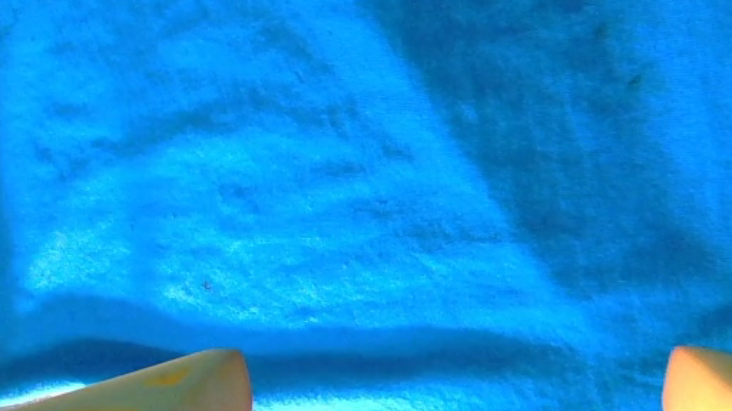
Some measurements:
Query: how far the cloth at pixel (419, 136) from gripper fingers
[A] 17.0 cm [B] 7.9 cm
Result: B
